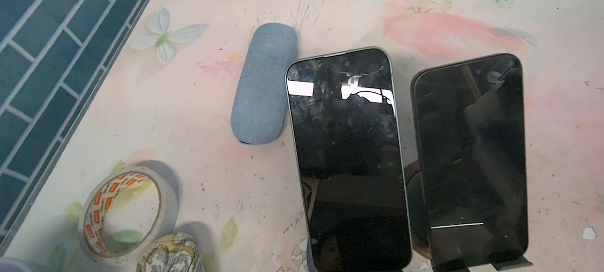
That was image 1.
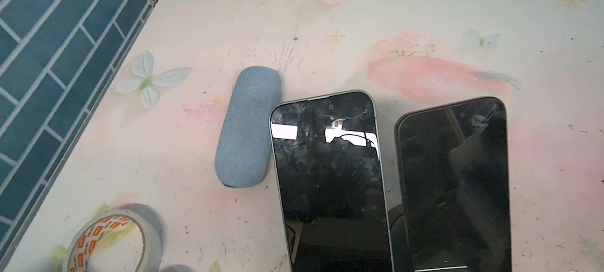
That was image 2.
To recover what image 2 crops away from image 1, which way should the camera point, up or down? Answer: Down.
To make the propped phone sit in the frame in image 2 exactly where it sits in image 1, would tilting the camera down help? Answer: Yes.
